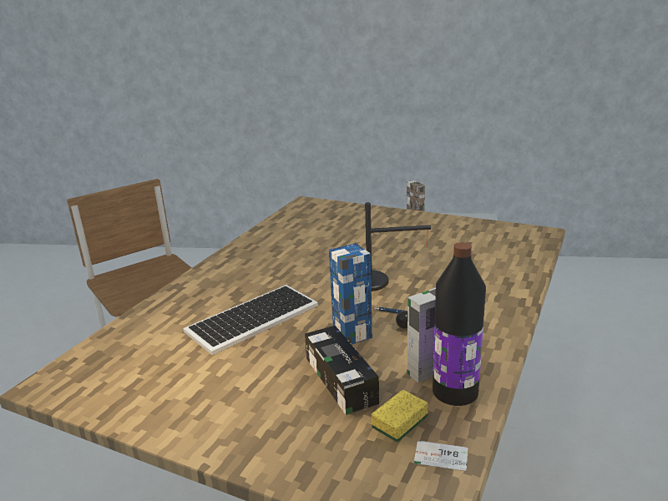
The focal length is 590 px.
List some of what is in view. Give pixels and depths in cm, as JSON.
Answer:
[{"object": "card", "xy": [441, 455], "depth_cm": 100.6}, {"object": "keyboard", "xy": [249, 319], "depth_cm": 140.6}, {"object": "box", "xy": [351, 291], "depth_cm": 126.7}]

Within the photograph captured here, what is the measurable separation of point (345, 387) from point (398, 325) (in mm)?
314

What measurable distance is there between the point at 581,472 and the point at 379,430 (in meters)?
1.472

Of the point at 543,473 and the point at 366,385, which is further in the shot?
the point at 543,473

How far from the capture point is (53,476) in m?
2.274

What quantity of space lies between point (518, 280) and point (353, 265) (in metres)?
0.544

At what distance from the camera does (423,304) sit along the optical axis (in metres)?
1.115

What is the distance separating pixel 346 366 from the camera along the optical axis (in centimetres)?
113.6

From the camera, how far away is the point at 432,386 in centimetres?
115.5

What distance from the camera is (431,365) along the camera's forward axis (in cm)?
118.7

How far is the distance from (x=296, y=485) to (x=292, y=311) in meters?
0.528

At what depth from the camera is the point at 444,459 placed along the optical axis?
0.997 meters

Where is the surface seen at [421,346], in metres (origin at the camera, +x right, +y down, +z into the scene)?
(0.169, 0.187, 1.153)

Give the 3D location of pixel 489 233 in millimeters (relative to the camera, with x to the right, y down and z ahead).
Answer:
(482, -53, 1840)

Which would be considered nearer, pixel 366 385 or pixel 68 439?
pixel 366 385

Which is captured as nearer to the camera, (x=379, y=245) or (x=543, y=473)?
(x=379, y=245)

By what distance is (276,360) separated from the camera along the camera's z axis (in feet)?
4.196

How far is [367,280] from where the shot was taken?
1274 millimetres
